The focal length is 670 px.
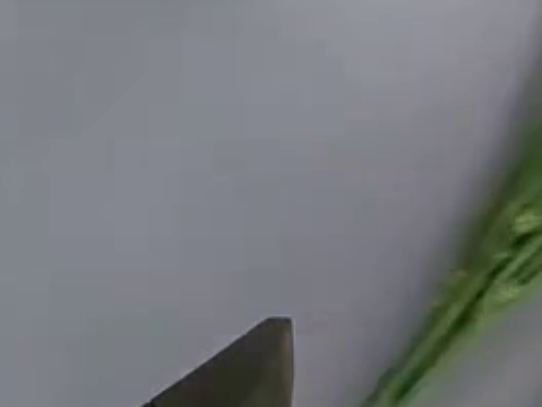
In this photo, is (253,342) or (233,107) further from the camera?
(233,107)

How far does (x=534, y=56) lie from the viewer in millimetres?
148

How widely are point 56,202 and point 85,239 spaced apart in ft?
0.036

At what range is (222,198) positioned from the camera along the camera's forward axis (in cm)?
15.5

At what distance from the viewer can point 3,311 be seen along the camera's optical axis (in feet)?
0.521

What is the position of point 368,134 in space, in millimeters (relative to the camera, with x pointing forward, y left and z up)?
(152, -23, 16)

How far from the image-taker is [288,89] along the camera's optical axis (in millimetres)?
156

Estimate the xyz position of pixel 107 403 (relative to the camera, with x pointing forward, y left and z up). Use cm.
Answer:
(15.3, 3.6, -4.5)

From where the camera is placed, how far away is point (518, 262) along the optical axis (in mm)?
139

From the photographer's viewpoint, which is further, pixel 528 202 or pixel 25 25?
pixel 25 25

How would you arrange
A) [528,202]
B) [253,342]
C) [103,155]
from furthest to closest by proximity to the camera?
[103,155] → [528,202] → [253,342]

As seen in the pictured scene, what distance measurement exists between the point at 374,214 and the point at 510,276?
0.108ft

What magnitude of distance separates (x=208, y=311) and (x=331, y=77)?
6.0 cm

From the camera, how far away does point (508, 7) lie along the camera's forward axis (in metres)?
0.151

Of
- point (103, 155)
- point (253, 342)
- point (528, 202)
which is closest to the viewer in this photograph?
point (253, 342)

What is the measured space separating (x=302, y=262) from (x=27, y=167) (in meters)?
0.067

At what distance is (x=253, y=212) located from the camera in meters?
0.153

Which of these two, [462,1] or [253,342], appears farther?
[462,1]

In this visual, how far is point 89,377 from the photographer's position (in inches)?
6.06

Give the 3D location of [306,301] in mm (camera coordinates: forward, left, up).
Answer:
(149, -8, -22)

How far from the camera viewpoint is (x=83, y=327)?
15.6cm

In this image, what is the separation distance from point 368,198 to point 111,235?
5.9 cm

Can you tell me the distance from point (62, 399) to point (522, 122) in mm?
121
